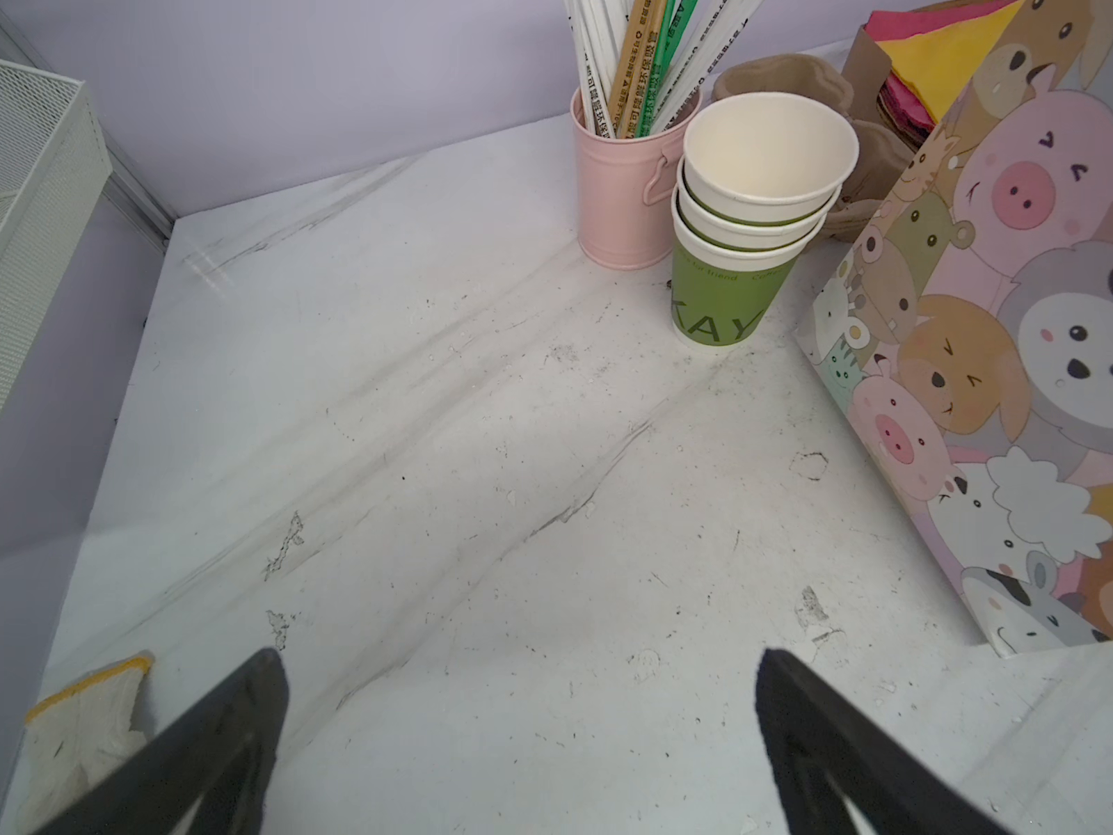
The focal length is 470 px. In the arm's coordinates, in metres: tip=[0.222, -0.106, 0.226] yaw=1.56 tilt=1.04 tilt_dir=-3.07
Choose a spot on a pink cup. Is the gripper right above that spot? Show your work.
Pink cup: pixel (624, 169)
Spot straight below the gripper: (573, 716)
Error right in the picture: about 0.064 m
Error up in the picture: about 0.311 m
Picture right, in the arm's axes = (cos(yaw), sin(yaw)) = (cos(1.56), sin(1.56)) = (0.011, 1.000)
Picture up, in the arm's axes = (-sin(yaw), cos(yaw)) = (-1.000, 0.011)
Move = error right * picture right + error up * picture up = 0.064 * (0.011, 1.000) + 0.311 * (-1.000, 0.011) = (-0.310, 0.067) m
Target = tip + move = (0.222, -0.106) + (-0.310, 0.067) = (-0.088, -0.039) m
Length of the move = sqrt((-0.310)^2 + 0.067^2) = 0.317 m
Lined up (within 0.02 m)? 0.317 >= 0.02, so no
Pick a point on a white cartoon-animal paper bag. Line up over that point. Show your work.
White cartoon-animal paper bag: pixel (999, 335)
Spot straight below the gripper: (573, 716)
Error right in the picture: about 0.204 m
Error up in the picture: about 0.128 m
Picture right, in the arm's axes = (cos(yaw), sin(yaw)) = (cos(1.56), sin(1.56)) = (0.011, 1.000)
Picture up, in the arm's axes = (-sin(yaw), cos(yaw)) = (-1.000, 0.011)
Move = error right * picture right + error up * picture up = 0.204 * (0.011, 1.000) + 0.128 * (-1.000, 0.011) = (-0.126, 0.205) m
Target = tip + move = (0.222, -0.106) + (-0.126, 0.205) = (0.096, 0.099) m
Length of the move = sqrt((-0.126)^2 + 0.205^2) = 0.241 m
Lined up before the move (within 0.02 m)? 0.241 >= 0.02, so no
